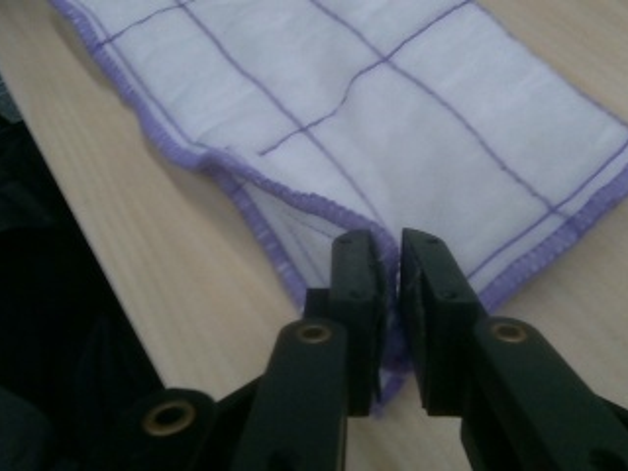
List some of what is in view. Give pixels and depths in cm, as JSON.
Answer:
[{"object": "cloth", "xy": [401, 108], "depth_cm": 16.4}]

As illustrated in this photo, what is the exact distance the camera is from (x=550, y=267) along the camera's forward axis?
0.131 meters

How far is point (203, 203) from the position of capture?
155mm

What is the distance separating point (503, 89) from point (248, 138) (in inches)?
3.99

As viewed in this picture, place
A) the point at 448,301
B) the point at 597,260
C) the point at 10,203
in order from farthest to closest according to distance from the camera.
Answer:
the point at 10,203, the point at 597,260, the point at 448,301

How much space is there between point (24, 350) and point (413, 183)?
22.7 cm

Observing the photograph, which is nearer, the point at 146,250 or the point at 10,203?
the point at 146,250

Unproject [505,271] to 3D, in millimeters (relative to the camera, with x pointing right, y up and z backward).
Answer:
(55, -10, -118)

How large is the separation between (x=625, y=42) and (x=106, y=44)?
0.221 m

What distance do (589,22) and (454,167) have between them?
105mm

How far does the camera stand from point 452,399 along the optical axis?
2.91 inches

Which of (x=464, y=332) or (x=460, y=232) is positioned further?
(x=460, y=232)

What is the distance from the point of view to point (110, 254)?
149 millimetres

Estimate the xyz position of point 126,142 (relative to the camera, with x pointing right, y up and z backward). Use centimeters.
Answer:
(-7.3, 3.6, -17.2)

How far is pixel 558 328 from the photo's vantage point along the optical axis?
0.399 ft

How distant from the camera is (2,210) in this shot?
277 millimetres

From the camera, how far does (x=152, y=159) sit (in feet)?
0.545

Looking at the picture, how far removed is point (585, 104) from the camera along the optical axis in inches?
6.07
